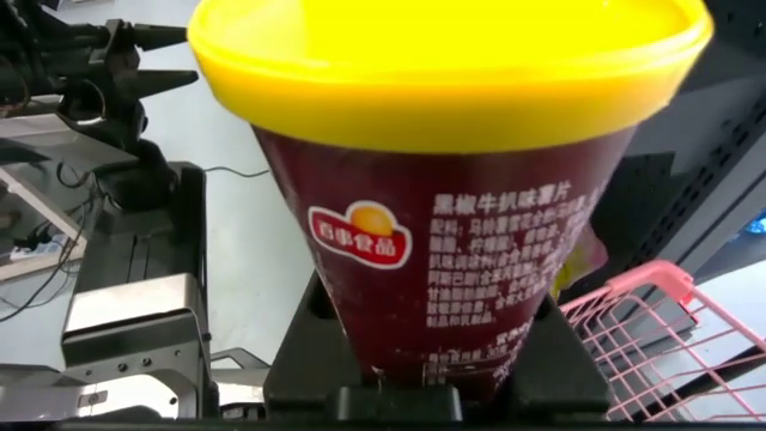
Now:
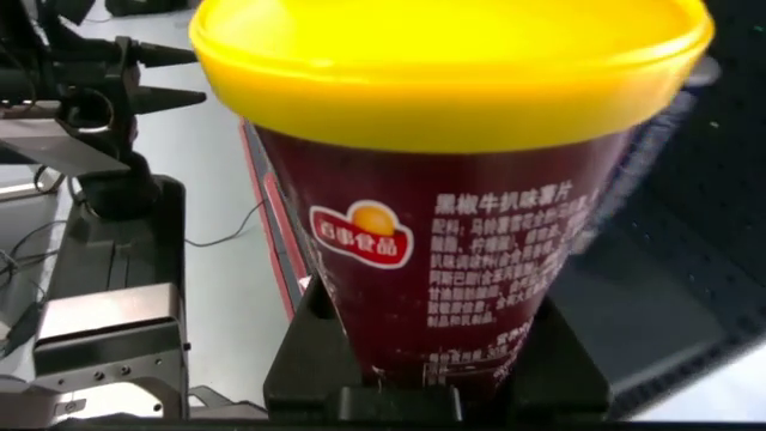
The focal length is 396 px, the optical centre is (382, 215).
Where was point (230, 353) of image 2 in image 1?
[274, 271]
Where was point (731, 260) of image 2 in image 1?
out of view
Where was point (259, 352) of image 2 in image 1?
[301, 270]
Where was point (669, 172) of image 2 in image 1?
out of view
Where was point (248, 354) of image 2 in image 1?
[291, 272]
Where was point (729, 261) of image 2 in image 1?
out of view
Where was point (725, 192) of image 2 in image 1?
out of view
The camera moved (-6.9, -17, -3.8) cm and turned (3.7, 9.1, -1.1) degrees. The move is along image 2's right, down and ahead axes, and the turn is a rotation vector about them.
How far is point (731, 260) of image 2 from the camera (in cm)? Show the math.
Match in image 1: out of view, so can't triangulate
Estimated depth ≈ 33.0 cm
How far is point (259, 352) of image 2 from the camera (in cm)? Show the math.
Match in image 1: (301, 270)
Lens distortion: small
Corrected for the turn = (301, 270) rotated by (-3.7, -9.1, 1.1) degrees = (230, 297)
Disparity in y = 297 - 352 = -55 px
Pixels from centre = 297 - 215 = 82 px
Depth = (focal length * move down - pixels from centre * move ahead) / disparity = (396 * (-17) - 82 * (-3.8)) / (-55) = (-6732 - (-311.6)) / (-55) = -6420.4 / (-55) = 116.7 cm
